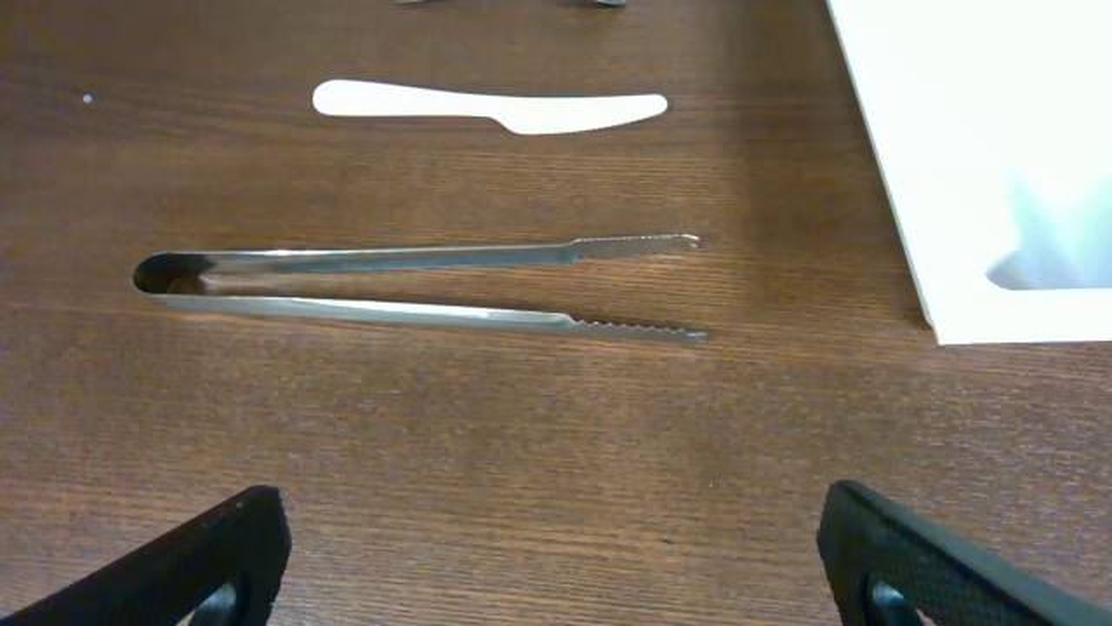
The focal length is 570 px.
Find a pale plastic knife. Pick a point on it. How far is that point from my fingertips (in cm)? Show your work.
Where the fingertips would meet: at (553, 514), depth ≈ 9.5 cm
Pale plastic knife: at (353, 98), depth ≈ 28.6 cm
Ahead = object depth - fingertip depth = 28.6 - 9.5 = 19.1 cm
Right of the fingertips ≈ -10.3 cm
Down from the fingertips ≈ -14.4 cm
Straight-line distance = √(ahead² + right² + down²) = √(19.1² + (-10.3)² + (-14.4)²) = 26.0 cm
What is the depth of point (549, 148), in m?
0.257
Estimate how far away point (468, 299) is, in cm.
22.6
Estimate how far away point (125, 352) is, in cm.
23.2
